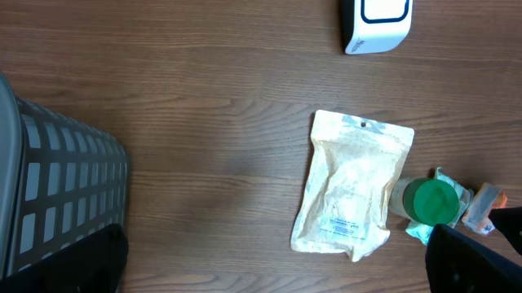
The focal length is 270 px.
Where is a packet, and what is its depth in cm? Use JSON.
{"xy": [361, 146], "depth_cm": 41.9}
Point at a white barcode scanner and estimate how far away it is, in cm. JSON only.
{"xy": [376, 19], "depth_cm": 38.5}
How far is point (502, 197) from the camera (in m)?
0.411
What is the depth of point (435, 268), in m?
0.086
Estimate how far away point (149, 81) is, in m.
0.424
